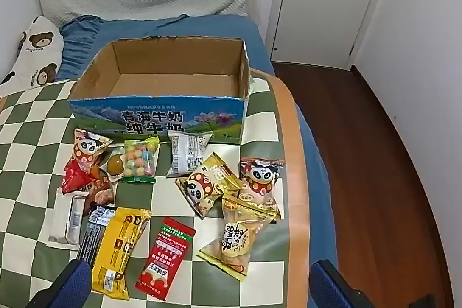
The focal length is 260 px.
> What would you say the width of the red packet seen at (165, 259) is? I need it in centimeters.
approximately 5.7 centimeters
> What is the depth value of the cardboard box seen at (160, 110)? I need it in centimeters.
approximately 43.6 centimeters
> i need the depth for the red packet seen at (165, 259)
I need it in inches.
approximately 16.6 inches
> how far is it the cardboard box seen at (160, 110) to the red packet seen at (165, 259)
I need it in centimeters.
approximately 25.1 centimeters
